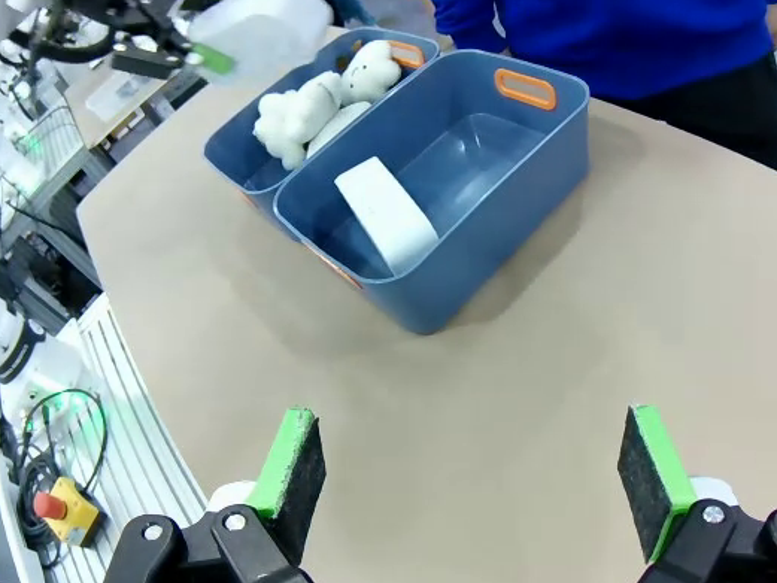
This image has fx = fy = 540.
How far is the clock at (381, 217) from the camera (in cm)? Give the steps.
True size ~ 4.9 cm
Edges: (364, 229), (412, 198)
Size in the image = sqrt((412 - 364)**2 + (229 - 198)**2) = 57 px
Distance from the camera = focal length * true size / size in the image = 540 * 4.9 / 57 = 46.4 cm
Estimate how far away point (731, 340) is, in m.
0.39
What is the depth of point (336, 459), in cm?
43.4
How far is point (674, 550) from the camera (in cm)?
8.3
